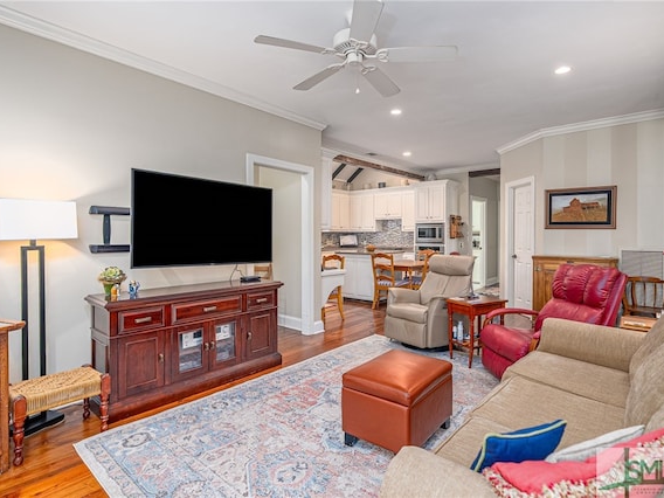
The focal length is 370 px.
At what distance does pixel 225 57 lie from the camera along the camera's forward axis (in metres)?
3.11

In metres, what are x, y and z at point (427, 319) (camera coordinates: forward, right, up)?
(4.01, 1.04, -0.77)

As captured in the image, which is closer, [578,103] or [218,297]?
[218,297]

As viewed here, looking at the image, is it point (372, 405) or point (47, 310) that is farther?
point (47, 310)

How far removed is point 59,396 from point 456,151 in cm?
623

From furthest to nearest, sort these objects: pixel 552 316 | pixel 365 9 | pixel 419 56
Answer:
pixel 552 316 > pixel 419 56 > pixel 365 9

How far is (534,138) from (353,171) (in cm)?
437

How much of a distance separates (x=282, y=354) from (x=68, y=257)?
216cm

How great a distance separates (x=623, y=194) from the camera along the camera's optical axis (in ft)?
15.2

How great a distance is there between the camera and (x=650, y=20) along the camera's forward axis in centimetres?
249

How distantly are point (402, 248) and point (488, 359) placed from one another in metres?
5.26

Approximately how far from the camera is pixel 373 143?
590cm

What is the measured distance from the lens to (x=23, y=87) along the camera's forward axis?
2.62m

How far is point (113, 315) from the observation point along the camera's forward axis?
263 centimetres

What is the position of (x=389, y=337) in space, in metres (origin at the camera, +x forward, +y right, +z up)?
(4.35, 0.68, -1.03)

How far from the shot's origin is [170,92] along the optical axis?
133 inches

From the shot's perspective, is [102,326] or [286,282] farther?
[286,282]

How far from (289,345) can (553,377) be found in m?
2.90

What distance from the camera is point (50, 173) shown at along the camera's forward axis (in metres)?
2.74

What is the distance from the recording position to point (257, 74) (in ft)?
11.2

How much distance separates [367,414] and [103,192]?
2.61 metres

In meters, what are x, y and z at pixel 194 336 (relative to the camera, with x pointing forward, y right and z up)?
(3.13, -1.13, -0.72)

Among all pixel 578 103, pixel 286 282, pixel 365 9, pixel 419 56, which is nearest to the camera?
pixel 365 9
